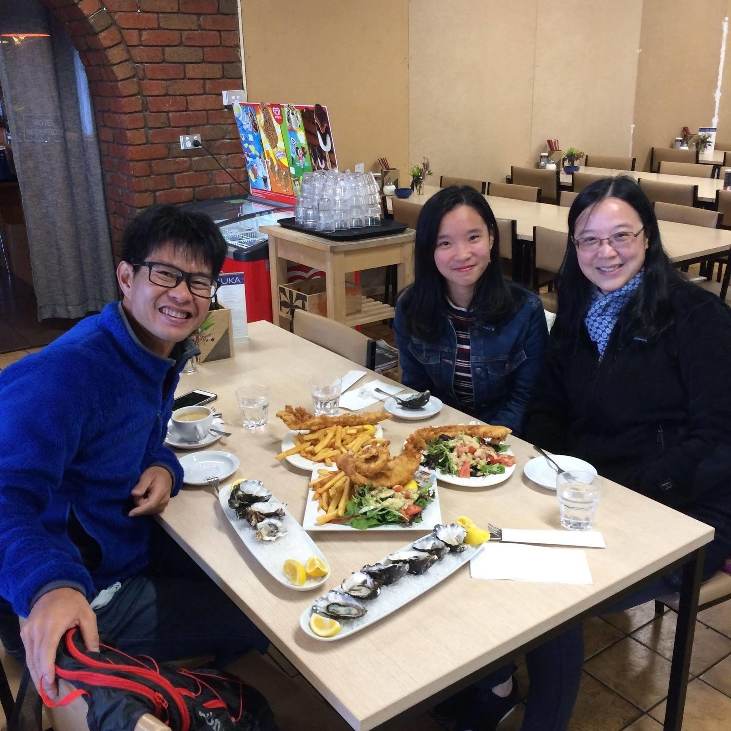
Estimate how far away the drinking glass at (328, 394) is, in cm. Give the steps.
Opposite edges: (326, 376), (326, 415)
True span ~ 9.9 cm
Apparent span = 415 - 376 = 39 px
Focal length ~ 710 px
Distance from the camera = focal length * true span / apparent span = 710 * 9.9 / 39 = 180.2 cm
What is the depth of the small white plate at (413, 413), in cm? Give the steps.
Opposite edges: (383, 405), (441, 410)
True span ~ 15.0 cm
Apparent span = sqrt((441 - 383)**2 + (410 - 405)**2) = 58 px
Distance from the camera = focal length * true span / apparent span = 710 * 15.0 / 58 = 183.6 cm
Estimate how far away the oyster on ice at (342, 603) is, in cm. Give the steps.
Opposite edges: (317, 599), (365, 614)
True span ~ 7.6 cm
Apparent span = sqrt((365 - 317)**2 + (614 - 599)**2) = 50 px
Distance from the camera = focal length * true span / apparent span = 710 * 7.6 / 50 = 107.9 cm
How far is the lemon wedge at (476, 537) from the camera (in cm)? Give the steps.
Opposite edges: (465, 536), (490, 536)
True span ~ 4.4 cm
Apparent span = 490 - 465 = 25 px
Distance from the camera = focal length * true span / apparent span = 710 * 4.4 / 25 = 125.0 cm
